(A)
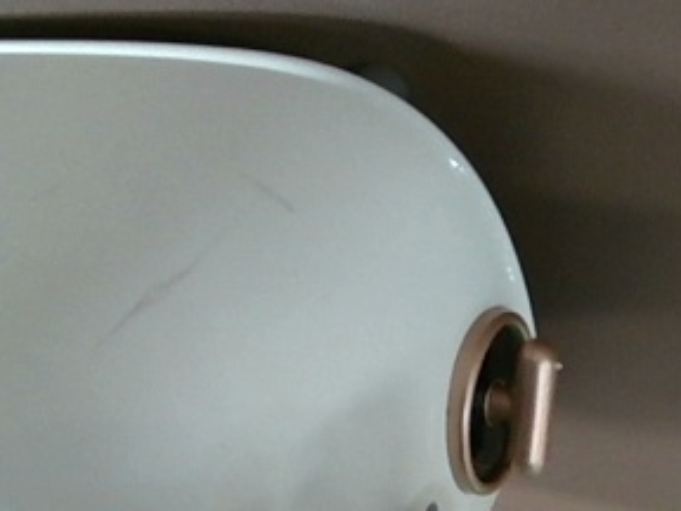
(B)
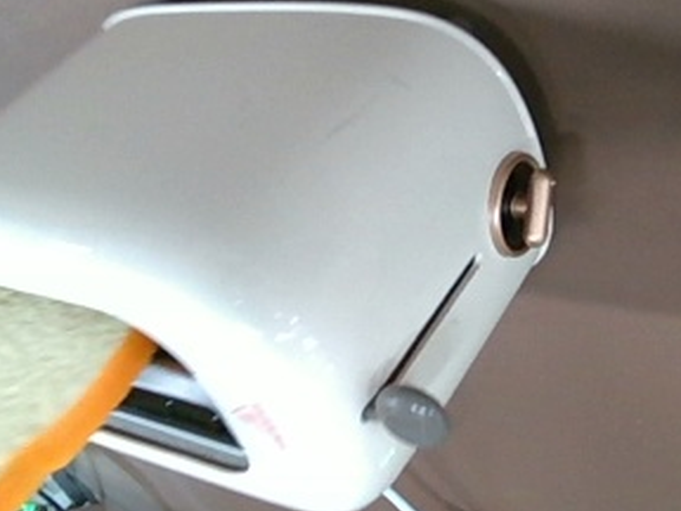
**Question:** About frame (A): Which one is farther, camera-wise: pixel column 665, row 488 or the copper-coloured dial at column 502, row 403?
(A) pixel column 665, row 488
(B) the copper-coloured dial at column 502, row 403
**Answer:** (A)

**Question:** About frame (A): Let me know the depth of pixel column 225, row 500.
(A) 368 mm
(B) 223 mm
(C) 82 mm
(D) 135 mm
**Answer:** (D)

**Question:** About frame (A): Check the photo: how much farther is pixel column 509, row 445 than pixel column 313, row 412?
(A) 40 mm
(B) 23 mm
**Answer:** (A)

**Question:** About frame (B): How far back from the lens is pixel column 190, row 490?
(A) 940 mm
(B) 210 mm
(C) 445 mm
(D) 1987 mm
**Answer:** (A)

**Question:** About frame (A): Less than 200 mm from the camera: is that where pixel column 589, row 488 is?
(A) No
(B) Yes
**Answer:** (A)

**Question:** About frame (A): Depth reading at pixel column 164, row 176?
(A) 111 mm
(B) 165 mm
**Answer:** (B)

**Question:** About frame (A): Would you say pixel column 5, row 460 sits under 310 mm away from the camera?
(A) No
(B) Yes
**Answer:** (B)

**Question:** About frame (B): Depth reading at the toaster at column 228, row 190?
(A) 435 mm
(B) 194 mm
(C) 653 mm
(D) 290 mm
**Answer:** (D)

